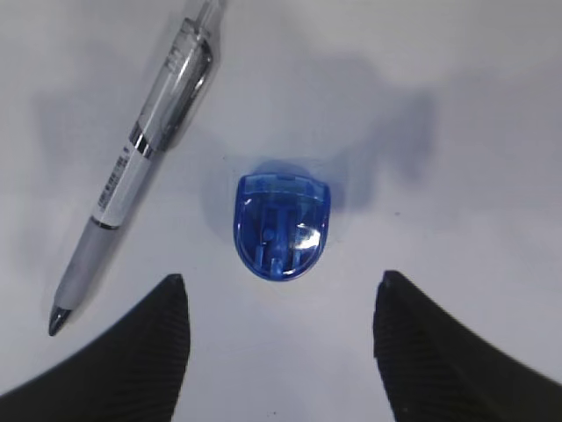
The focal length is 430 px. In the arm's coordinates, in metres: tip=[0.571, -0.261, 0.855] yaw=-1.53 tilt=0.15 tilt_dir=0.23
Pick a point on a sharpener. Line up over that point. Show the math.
Sharpener: pixel (281, 225)
Where the gripper would land: (279, 228)
Gap right in the picture ≈ 0.001 m
Gap up in the picture ≈ 0.001 m
Picture right, in the arm's axes = (cos(yaw), sin(yaw)) = (cos(-1.53), sin(-1.53)) = (0.041, -0.999)
Picture up, in the arm's axes = (-sin(yaw), cos(yaw)) = (0.999, 0.041)
Move = gap right × picture right + gap up × picture up = 0.001 × (0.041, -0.999) + 0.001 × (0.999, 0.041) = (0.001, -0.001) m
Target = tip + move = (0.571, -0.261) + (0.001, -0.001) = (0.572, -0.262) m
Length of the move = √(0.001² + (-0.001)²) = 0.001 m
Lined up before the move (within 0.02 m)? 0.001 < 0.02, so yes
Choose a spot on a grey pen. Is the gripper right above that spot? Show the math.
Grey pen: pixel (141, 168)
Where the gripper would land: (279, 228)
Gap right in the picture ≈ -0.053 m
Gap up in the picture ≈ 0.021 m
Picture right, in the arm's axes = (cos(yaw), sin(yaw)) = (cos(-1.53), sin(-1.53)) = (0.041, -0.999)
Picture up, in the arm's axes = (-sin(yaw), cos(yaw)) = (0.999, 0.041)
Move = gap right × picture right + gap up × picture up = -0.053 × (0.041, -0.999) + 0.021 × (0.999, 0.041) = (0.019, 0.054) m
Target = tip + move = (0.571, -0.261) + (0.019, 0.054) = (0.590, -0.207) m
Length of the move = √(0.019² + 0.054²) = 0.057 m
Lined up (within 0.02 m)? 0.057 ≥ 0.02, so no
